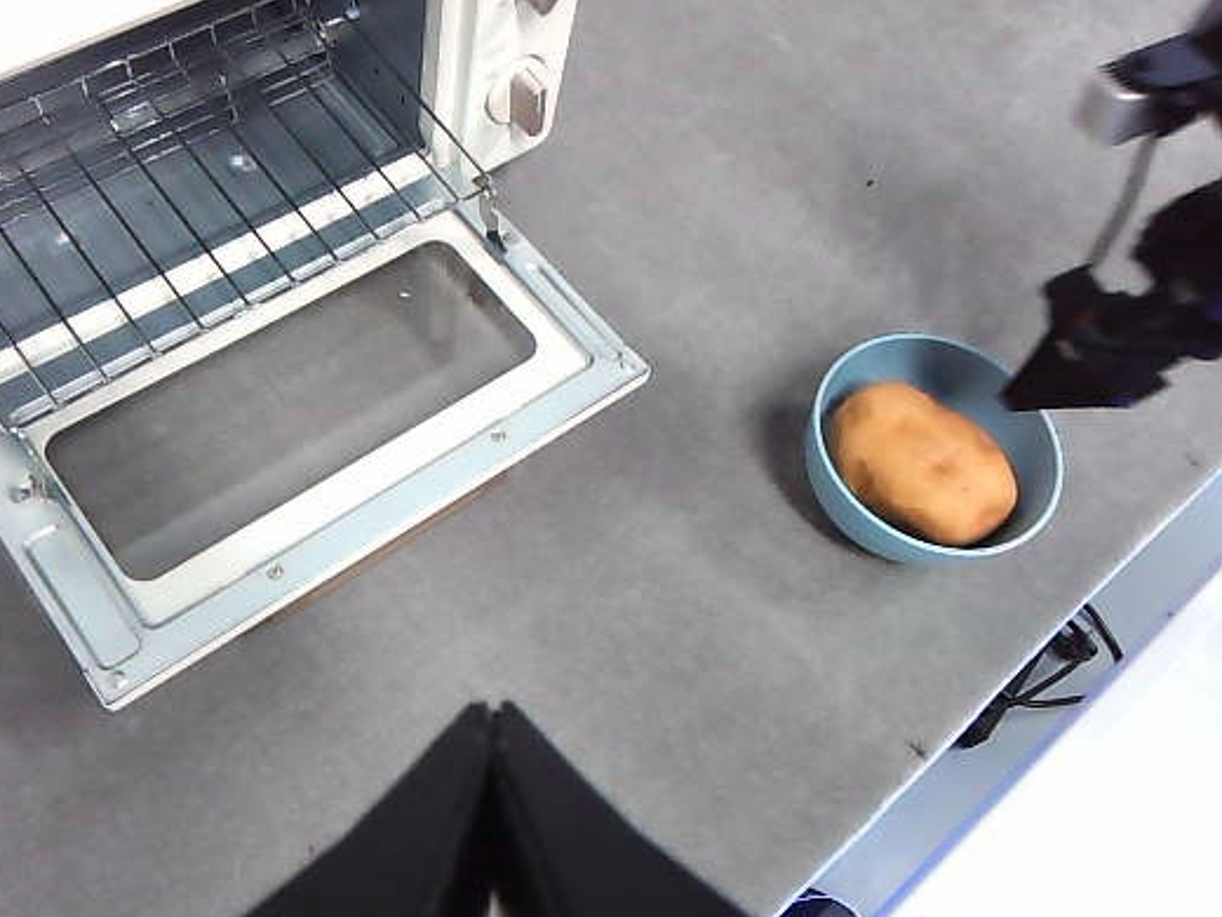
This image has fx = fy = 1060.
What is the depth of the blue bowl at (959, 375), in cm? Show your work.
Real size ≈ 12.0 cm
Opposite edges: (804, 449), (1058, 449)
Size in the image = 1058 − 804 = 254 px
Distance from the camera = focal length × real size / size in the image = 1060 × 12.0 / 254 = 50.1 cm
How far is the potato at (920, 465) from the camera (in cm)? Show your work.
Real size ≈ 9.4 cm
Opposite edges: (832, 415), (1010, 516)
Size in the image = √((1010 − 832)² + (516 − 415)²) = 205 px
Distance from the camera = focal length × real size / size in the image = 1060 × 9.4 / 205 = 48.6 cm
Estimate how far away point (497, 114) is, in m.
0.553
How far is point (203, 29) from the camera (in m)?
0.582
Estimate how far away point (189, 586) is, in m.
0.450
